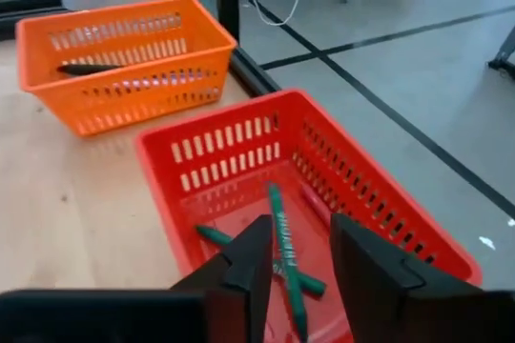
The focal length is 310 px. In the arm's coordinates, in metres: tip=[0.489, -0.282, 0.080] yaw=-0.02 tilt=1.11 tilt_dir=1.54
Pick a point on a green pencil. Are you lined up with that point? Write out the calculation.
Green pencil: at (312, 285)
Where the gripper would land if it went straight down: (285, 309)
Offset right in the picture ≈ 0.015 m
Offset up in the picture ≈ 0.012 m
Picture right, in the arm's axes = (cos(yaw), sin(yaw)) = (cos(-0.02), sin(-0.02)) = (1.000, -0.020)
Picture up, in the arm's axes = (-sin(yaw), cos(yaw)) = (0.020, 1.000)
Move = offset right * picture right + offset up * picture up = 0.015 * (1.000, -0.020) + 0.012 * (0.020, 1.000) = (0.015, 0.012) m
Goal = tip + move = (0.489, -0.282) + (0.015, 0.012) = (0.504, -0.270) m
Distance to move = sqrt(0.015^2 + 0.012^2) = 0.019 m
Lined up (within 0.02 m)? 0.019 < 0.02, so yes
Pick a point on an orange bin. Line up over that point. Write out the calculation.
Orange bin: at (161, 38)
Where the gripper would land if it went straight down: (285, 309)
Offset right in the picture ≈ -0.122 m
Offset up in the picture ≈ 0.257 m
Picture right, in the arm's axes = (cos(yaw), sin(yaw)) = (cos(-0.02), sin(-0.02)) = (1.000, -0.020)
Picture up, in the arm's axes = (-sin(yaw), cos(yaw)) = (0.020, 1.000)
Move = offset right * picture right + offset up * picture up = -0.122 * (1.000, -0.020) + 0.257 * (0.020, 1.000) = (-0.117, 0.259) m
Goal = tip + move = (0.489, -0.282) + (-0.117, 0.259) = (0.372, -0.023) m
Distance to move = sqrt((-0.117)^2 + 0.259^2) = 0.284 m
Lined up already (within 0.02 m)? 0.284 >= 0.02, so no
